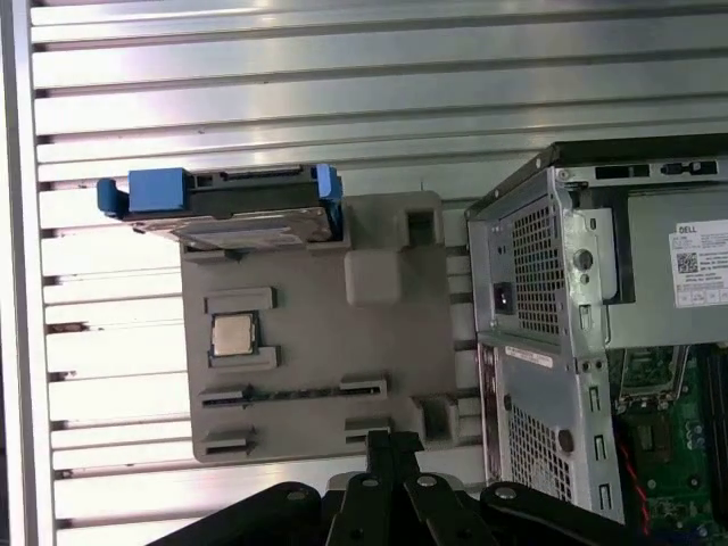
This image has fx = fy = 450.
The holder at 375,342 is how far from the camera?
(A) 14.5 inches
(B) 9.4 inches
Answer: A
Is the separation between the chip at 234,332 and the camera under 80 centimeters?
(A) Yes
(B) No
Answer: A
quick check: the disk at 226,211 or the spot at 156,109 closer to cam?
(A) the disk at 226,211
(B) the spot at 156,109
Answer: A
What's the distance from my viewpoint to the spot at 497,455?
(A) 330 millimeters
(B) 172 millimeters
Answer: A
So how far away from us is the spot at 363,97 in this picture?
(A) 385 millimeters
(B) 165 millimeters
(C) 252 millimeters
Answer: A
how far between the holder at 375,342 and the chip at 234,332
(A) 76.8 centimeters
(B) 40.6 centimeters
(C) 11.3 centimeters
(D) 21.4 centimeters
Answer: C
